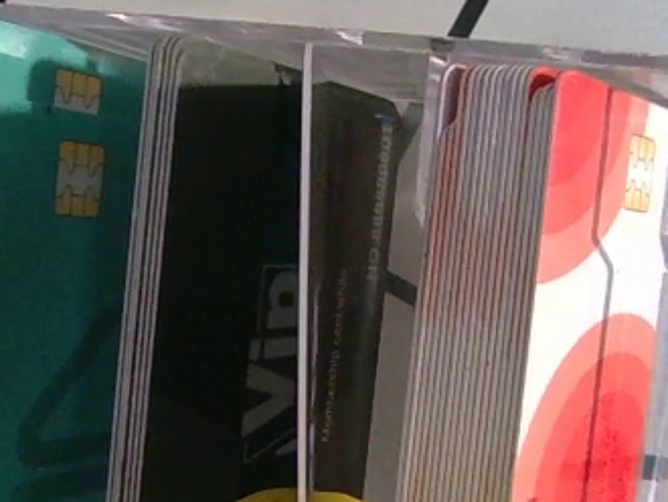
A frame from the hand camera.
the depth at the black credit card located at [217, 345]? Tell me briefly.
9.8 centimeters, roughly.
I'd like the distance from the camera to pixel [146, 359]. Tell me briefly.
Close to 9.4 centimeters.
I need the actual distance from pixel [644, 27] to pixel [146, 359], not the on-screen one. Answer in a sentence.
The distance is about 11.2 centimeters.
In this image, is pixel [650, 227] over 19 centimeters away from the camera?
No.
Work out which of pixel [545, 148] and pixel [644, 27] is closer to the camera. Tell me briefly.
pixel [545, 148]
Along the viewing direction, how far away is pixel [476, 292]? Answer in a sentence.
I'd estimate 10.4 centimeters.
